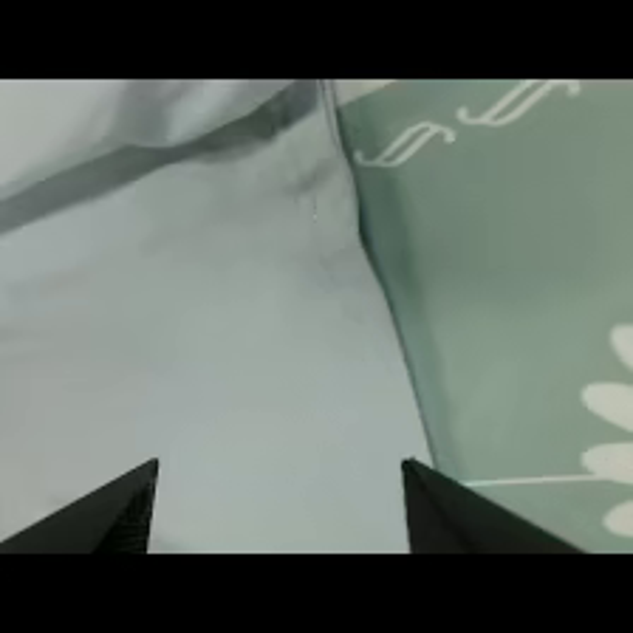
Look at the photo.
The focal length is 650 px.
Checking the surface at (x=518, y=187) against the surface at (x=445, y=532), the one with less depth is the surface at (x=445, y=532).
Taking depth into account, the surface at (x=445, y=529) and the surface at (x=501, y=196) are 10.7 cm apart.
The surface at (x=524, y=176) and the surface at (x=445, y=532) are 11.1 cm apart.
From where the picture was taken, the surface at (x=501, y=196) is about 20.4 cm away.
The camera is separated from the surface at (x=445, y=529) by 16.1 cm.
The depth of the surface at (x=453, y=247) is 21.8 cm.
